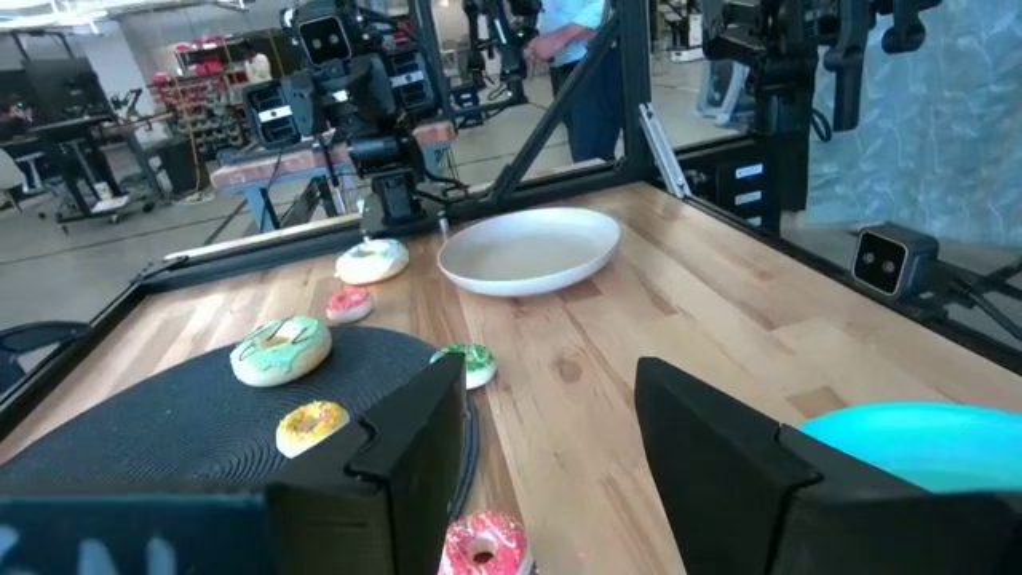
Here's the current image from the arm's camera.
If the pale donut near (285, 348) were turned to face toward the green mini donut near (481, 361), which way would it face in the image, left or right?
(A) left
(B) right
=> B
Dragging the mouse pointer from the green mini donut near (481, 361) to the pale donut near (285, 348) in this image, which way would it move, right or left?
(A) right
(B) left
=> B
